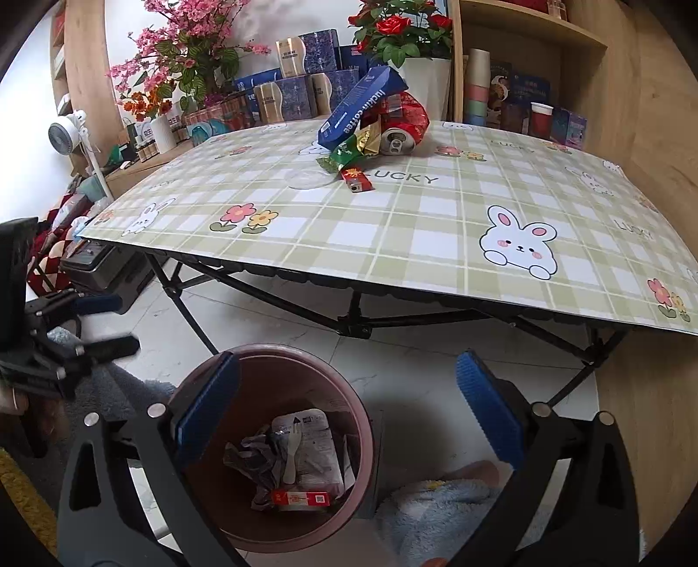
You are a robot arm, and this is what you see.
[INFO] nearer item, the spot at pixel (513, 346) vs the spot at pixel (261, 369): the spot at pixel (261, 369)
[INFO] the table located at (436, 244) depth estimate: 198 mm
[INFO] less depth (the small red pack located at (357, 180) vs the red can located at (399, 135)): the small red pack
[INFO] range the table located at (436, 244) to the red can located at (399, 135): 197 mm
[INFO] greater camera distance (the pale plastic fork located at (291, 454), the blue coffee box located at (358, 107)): the pale plastic fork
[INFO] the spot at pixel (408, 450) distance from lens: 491 mm
